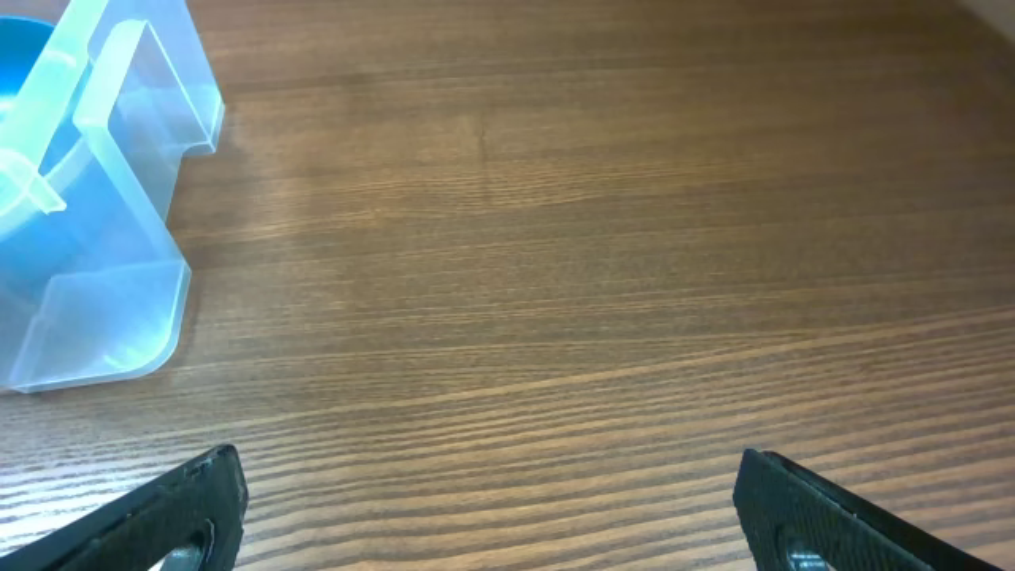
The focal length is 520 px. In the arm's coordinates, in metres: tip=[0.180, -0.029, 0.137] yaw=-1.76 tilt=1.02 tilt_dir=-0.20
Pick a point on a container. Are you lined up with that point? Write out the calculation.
Container: at (111, 100)
Spot straight below the gripper: (491, 561)
Gap right in the picture: about -0.179 m
Gap up in the picture: about 0.172 m
Picture right, in the arm's axes = (cos(yaw), sin(yaw)) = (cos(-1.76), sin(-1.76)) = (-0.188, -0.982)
Picture up, in the arm's axes = (-sin(yaw), cos(yaw)) = (0.982, -0.188)
Move = gap right * picture right + gap up * picture up = -0.179 * (-0.188, -0.982) + 0.172 * (0.982, -0.188) = (0.203, 0.143) m
Target = tip + move = (0.180, -0.029) + (0.203, 0.143) = (0.383, 0.114) m
Distance to move = sqrt(0.203^2 + 0.143^2) = 0.248 m
Lined up (within 0.02 m)? 0.248 >= 0.02, so no
